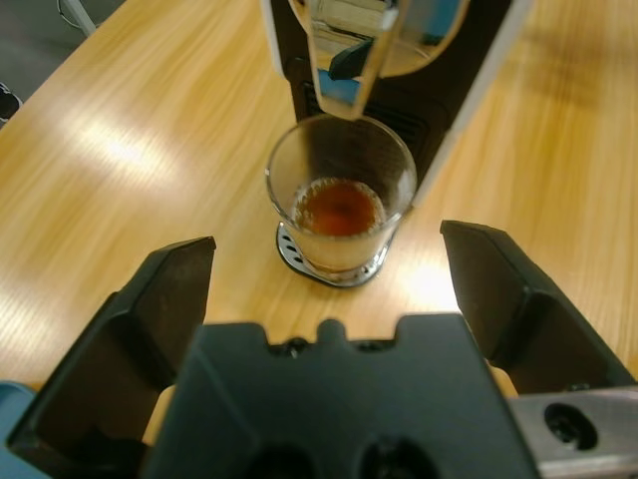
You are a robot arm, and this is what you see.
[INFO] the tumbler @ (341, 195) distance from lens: 19.1 cm
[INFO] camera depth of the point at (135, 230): 25.2 cm
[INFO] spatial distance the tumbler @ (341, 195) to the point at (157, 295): 13.3 cm
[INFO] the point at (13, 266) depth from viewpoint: 24.2 cm
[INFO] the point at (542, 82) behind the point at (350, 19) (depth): 21.3 cm
